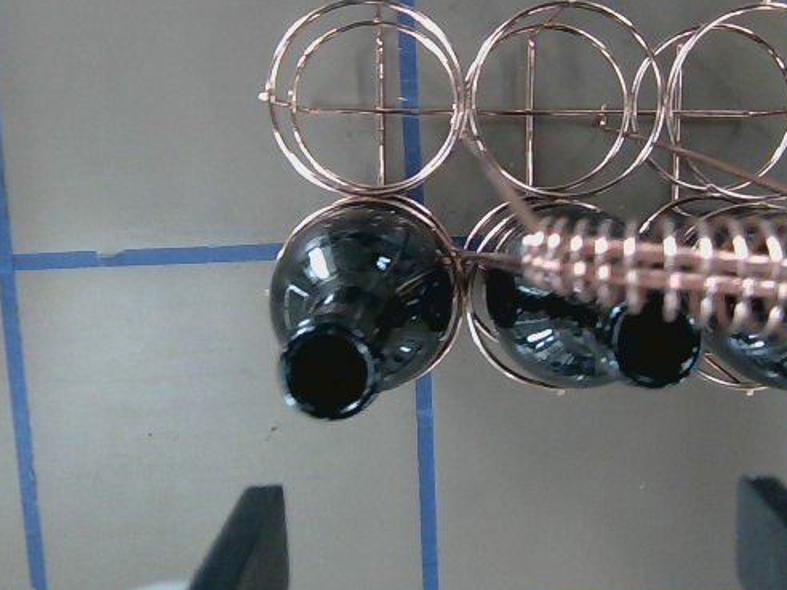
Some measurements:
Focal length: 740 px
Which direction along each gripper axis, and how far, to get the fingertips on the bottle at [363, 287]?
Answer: Left: 0.041 m, up: 0.031 m, forward: 0.084 m.
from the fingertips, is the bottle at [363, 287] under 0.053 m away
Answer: No.
